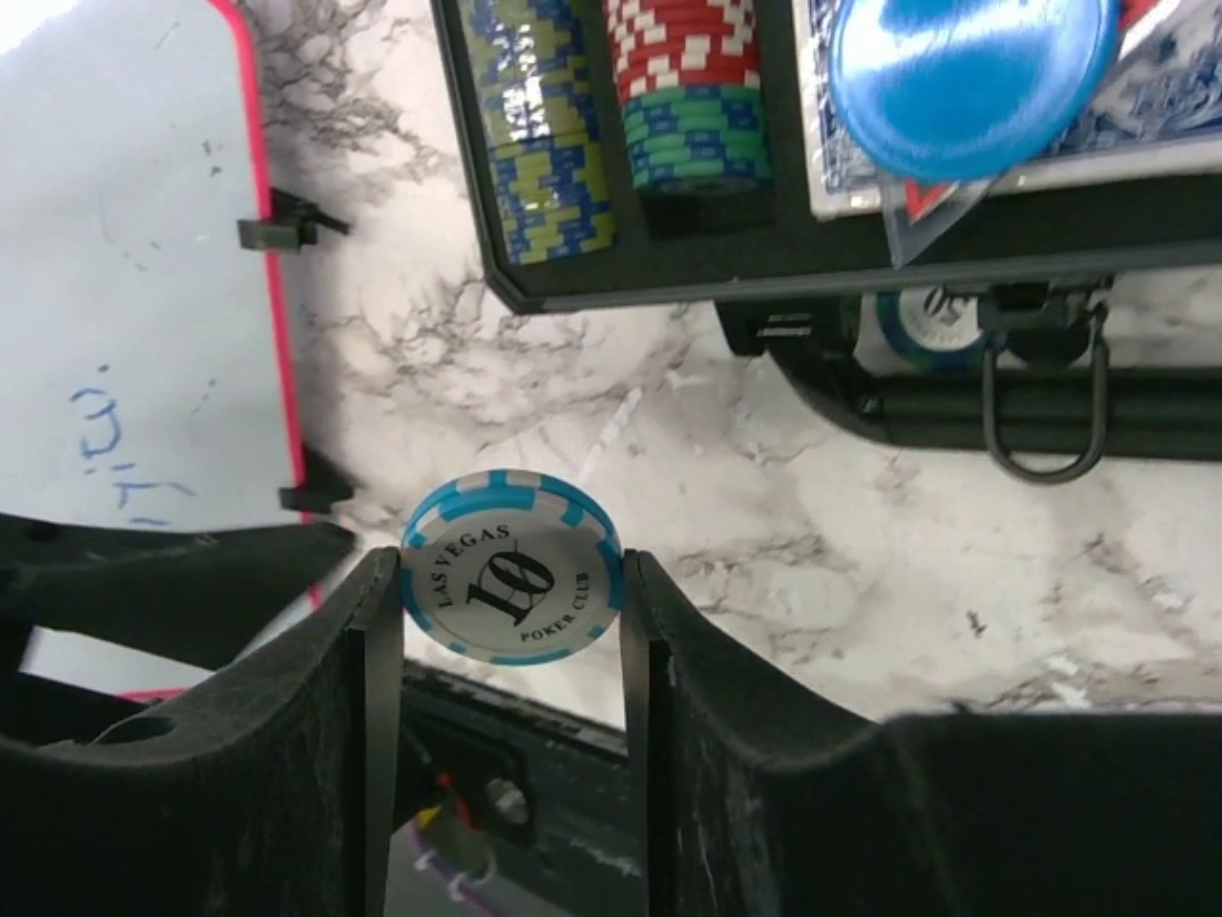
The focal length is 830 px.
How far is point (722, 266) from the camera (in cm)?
22.7
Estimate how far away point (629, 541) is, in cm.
35.8
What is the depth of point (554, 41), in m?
0.227
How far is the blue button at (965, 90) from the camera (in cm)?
14.6
